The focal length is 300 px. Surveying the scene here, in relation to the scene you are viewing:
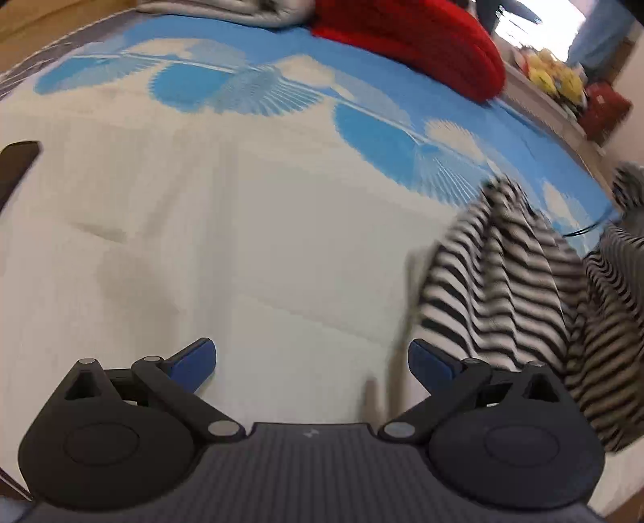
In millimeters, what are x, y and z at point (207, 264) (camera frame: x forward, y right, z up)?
(210, -77, 4)

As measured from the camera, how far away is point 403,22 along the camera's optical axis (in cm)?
54.7

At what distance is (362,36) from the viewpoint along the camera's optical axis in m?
0.620

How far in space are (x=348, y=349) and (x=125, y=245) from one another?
0.606ft

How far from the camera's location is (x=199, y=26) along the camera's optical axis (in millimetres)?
527

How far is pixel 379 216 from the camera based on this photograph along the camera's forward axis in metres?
0.288

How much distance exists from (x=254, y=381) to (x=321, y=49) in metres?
0.706

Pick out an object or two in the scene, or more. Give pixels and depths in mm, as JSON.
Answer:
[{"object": "red folded cloth", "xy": [423, 44], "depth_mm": 592}]

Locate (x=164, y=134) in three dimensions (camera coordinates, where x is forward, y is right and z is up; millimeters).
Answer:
(276, -163, 148)

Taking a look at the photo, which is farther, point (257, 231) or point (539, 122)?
point (539, 122)

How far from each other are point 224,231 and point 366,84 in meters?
0.453

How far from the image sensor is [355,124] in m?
0.381

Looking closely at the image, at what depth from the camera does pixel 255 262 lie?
223 millimetres

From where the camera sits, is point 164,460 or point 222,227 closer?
point 164,460

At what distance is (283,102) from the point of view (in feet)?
1.200

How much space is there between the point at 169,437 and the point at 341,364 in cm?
15.5

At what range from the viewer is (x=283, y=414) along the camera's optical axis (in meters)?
0.169

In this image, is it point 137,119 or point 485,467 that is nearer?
point 485,467
